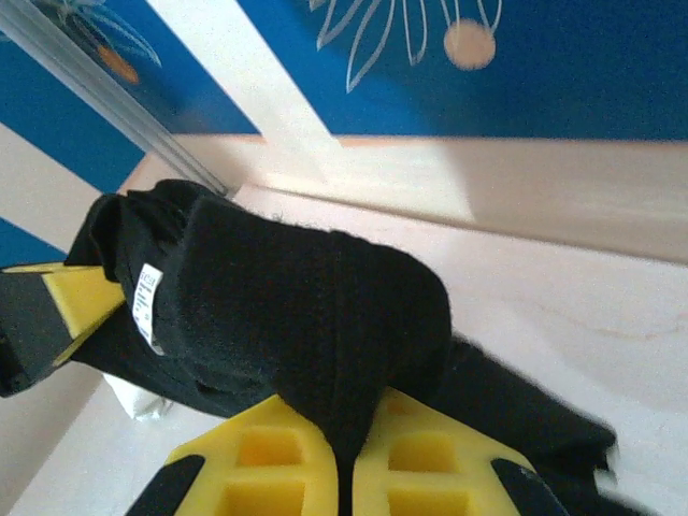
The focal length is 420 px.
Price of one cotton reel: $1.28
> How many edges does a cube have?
12 edges
> distance camera the spot at pixel (456,86)
The depth of the spot at pixel (456,86) is 313 millimetres.
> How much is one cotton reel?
$1.28
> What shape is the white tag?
The white tag is a narrow rectangular strip.
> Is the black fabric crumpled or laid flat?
Crumpled
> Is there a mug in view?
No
> Need depth of the label at (147,306) from the camera.
The camera is separated from the label at (147,306) by 141 millimetres.
